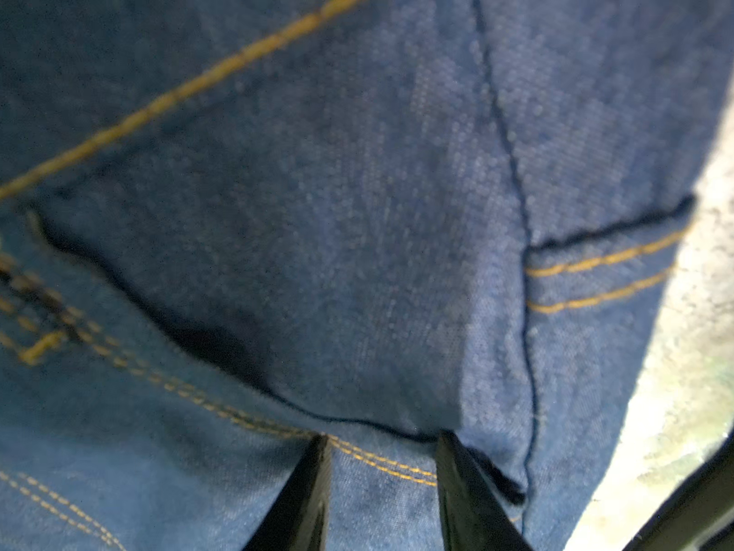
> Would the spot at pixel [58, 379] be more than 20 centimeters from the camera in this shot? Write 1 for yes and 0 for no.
0
